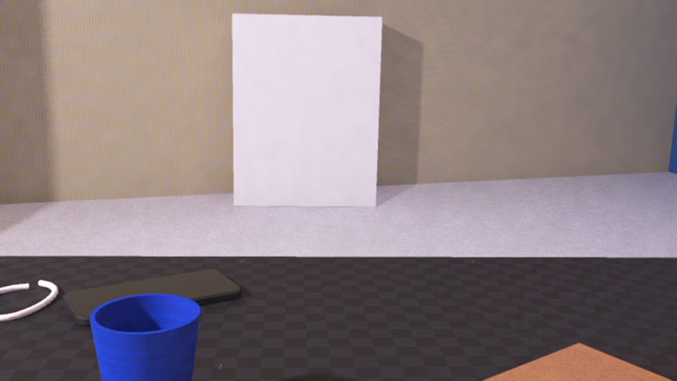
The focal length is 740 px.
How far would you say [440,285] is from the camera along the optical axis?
763 mm

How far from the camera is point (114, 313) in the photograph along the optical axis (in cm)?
48.2

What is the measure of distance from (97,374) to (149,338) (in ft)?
0.485

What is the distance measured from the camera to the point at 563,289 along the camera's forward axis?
760 millimetres

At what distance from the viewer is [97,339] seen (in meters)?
0.445

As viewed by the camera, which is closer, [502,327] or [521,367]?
[521,367]

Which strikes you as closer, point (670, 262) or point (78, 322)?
point (78, 322)

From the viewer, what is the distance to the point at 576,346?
509mm

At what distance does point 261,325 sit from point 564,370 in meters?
0.277

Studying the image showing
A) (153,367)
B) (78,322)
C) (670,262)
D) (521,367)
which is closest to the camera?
(153,367)

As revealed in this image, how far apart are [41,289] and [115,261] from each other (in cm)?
10.3

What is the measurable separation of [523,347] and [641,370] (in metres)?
0.150

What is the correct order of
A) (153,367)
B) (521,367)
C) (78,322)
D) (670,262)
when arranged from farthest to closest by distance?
(670,262) → (78,322) → (521,367) → (153,367)

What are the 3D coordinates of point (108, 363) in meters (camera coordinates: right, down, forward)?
(-0.138, 0.103, 0.444)

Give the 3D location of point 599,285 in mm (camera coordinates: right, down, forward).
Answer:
(273, 99, 774)

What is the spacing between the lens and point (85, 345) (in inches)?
23.73

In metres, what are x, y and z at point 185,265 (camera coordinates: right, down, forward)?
(-0.166, 0.082, 0.806)

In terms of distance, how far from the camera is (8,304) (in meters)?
0.686

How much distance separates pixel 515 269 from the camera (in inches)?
32.25

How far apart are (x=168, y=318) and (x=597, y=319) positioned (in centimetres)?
40.0

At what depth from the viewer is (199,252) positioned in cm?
289.6

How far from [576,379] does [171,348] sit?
249 mm
